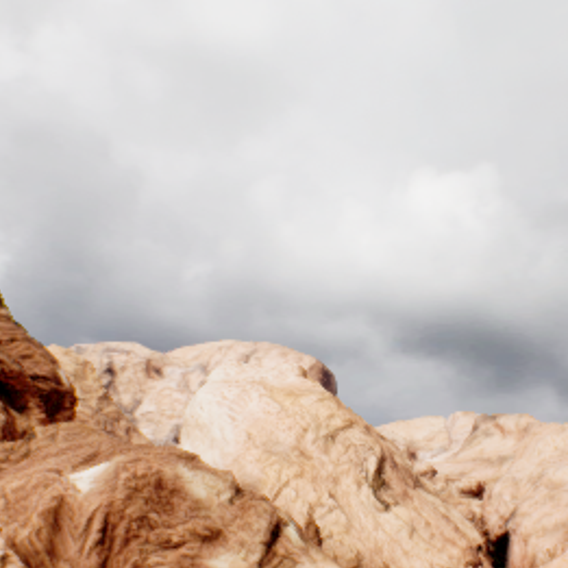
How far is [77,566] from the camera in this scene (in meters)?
27.2

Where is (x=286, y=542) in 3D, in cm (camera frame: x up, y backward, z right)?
(-1125, -2917, 27)

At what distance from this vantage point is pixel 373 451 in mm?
37677

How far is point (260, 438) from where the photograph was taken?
128 feet

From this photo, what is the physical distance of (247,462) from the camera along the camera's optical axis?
3811 centimetres

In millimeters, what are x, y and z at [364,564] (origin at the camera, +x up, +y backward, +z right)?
(-13841, -32536, 4062)

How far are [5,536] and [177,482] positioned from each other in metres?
6.50

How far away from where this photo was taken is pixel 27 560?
2744 centimetres

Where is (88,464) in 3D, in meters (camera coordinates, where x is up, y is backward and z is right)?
(-7.81, -30.14, -7.87)

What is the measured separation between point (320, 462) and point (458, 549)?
9.07 meters

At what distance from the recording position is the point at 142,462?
2953cm

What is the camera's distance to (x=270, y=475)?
3716cm

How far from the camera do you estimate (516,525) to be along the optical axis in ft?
213

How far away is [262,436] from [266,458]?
1.51 metres

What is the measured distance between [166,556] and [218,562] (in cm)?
208

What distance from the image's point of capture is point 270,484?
36901mm
